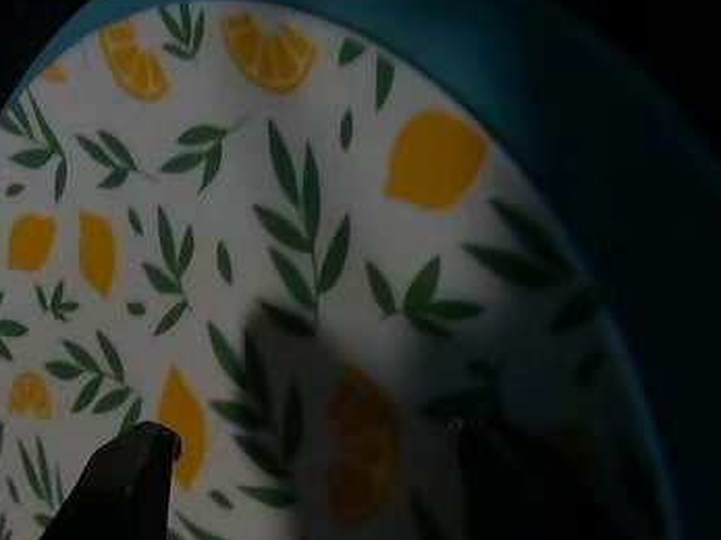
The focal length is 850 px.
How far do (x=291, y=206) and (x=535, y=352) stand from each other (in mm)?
43

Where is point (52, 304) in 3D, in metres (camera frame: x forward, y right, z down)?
(0.169, -0.064, 0.007)

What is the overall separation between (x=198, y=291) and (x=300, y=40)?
0.045m

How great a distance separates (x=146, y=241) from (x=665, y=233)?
9.0 centimetres

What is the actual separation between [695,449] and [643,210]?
1.03 inches

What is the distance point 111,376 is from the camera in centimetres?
15.8

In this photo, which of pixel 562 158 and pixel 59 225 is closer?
pixel 562 158

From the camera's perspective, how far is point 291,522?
0.426 feet

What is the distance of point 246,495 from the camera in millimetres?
135

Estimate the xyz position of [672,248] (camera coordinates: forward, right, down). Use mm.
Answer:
(95, 33, -2)

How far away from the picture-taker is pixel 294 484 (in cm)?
13.0

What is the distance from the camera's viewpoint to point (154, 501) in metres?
0.092

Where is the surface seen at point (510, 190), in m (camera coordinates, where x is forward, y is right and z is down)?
(0.104, 0.017, -0.009)

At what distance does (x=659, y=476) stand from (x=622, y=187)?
0.103ft

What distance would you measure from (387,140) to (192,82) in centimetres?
4.2

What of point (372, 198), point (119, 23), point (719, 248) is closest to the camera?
point (719, 248)

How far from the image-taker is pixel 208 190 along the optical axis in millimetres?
139

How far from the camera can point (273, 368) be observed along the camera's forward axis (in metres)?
0.132

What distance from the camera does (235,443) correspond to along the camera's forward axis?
13.7cm

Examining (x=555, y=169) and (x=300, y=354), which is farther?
(x=300, y=354)

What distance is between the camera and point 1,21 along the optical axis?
23.1 centimetres

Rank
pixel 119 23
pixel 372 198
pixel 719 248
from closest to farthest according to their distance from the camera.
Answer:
1. pixel 719 248
2. pixel 372 198
3. pixel 119 23
